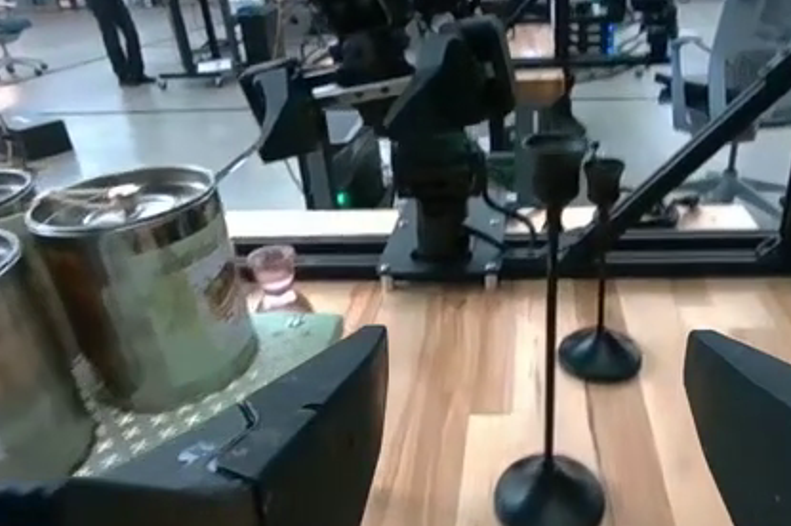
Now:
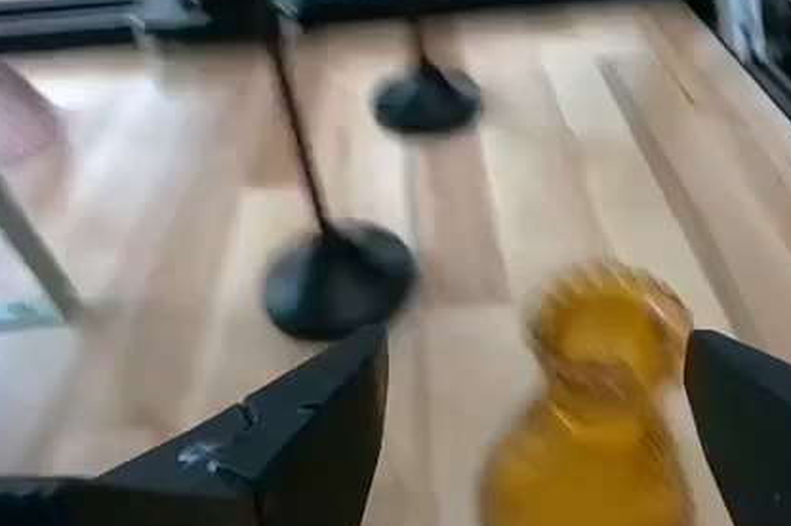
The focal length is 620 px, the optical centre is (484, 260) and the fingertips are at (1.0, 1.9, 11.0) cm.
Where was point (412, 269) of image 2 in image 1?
[602, 498]
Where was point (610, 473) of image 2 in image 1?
out of view
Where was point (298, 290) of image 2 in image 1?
[520, 499]
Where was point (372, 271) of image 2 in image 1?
[573, 497]
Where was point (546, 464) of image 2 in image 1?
out of view
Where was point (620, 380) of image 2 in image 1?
out of view
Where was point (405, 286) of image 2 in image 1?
[600, 513]
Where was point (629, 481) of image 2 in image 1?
out of view
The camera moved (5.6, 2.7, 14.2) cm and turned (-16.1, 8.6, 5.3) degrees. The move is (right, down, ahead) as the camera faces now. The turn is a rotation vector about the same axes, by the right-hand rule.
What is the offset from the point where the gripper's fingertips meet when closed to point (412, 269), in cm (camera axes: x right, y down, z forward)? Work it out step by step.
Match in image 1: (602, 498)
Lens distortion: small
With the camera's turn undone = (602, 498) rotated by (16.1, -8.6, -5.3) degrees = (515, 304)
Disparity in x = 515 - 412 = 103 px
Pixels from centre = 515 - 484 = 31 px
Depth = (focal length × move right - pixels from centre × move ahead) / disparity = (620 × 5.6 - 31 × 14.2) / 103 = (3472 - 440.2) / 103 = 3031.8 / 103 = 29.4 cm
Right of the camera = (x - centre x) × depth / focal length = (412 - 484) × 29.4 / 620 = -3.4 cm
Down from the camera = (y - centre y) × depth / focal length = (269 - 260) × 29.4 / 620 = 0.4 cm
Offset = (right, down, depth) - fingertips = (-3.4, 0.4, 29.4) - (1.0, 1.9, 11.0) = (-4.4, -1.5, 18.4) cm
Is that point where the fingertips would close? no
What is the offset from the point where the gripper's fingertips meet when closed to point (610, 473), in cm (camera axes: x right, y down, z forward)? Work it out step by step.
Match in image 1: out of view, so can't triangulate
Estimated depth ≈ 17.3 cm
Right of the camera = (x - centre x) × depth / focal length = (610 - 484) × 17.3 / 620 = 3.5 cm
Down from the camera = (y - centre y) × depth / focal length = (473 - 260) × 17.3 / 620 = 5.9 cm
Offset = (right, down, depth) - fingertips = (3.5, 5.9, 17.3) - (1.0, 1.9, 11.0) = (2.5, 4.0, 6.3) cm
Is that point where the fingertips would close? no
